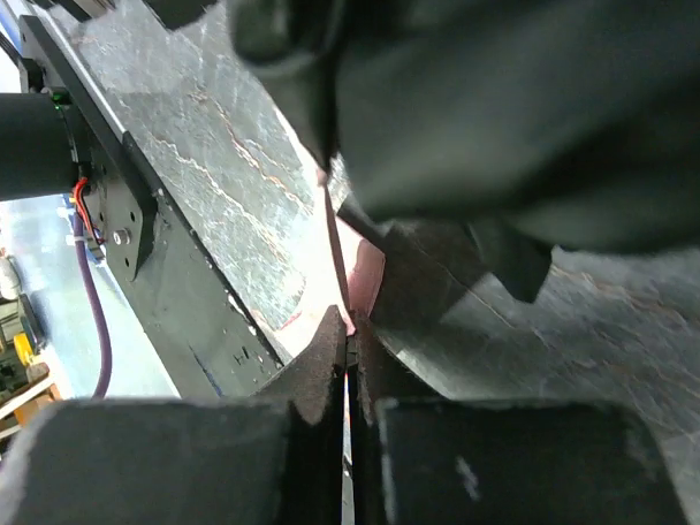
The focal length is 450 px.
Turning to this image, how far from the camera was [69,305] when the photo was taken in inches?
18.35

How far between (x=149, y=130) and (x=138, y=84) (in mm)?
23

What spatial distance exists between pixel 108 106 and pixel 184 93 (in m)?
0.10

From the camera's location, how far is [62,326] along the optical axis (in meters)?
0.53

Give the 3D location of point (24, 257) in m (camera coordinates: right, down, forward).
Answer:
(-0.425, -0.007, 0.587)

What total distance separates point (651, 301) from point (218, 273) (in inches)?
7.04

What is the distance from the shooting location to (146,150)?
0.24m

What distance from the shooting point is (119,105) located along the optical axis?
253 millimetres

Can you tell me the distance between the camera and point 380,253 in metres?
0.14

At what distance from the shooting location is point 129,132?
25.3 centimetres

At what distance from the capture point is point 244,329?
21.2cm

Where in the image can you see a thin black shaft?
[332,234]

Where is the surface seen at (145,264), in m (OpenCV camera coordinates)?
(-0.126, 0.001, 0.278)

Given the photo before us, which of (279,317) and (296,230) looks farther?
(279,317)

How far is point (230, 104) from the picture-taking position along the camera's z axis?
0.17 m

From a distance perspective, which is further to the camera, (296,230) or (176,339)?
(176,339)

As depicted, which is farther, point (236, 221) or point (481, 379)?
point (236, 221)

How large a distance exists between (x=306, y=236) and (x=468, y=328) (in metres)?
0.07
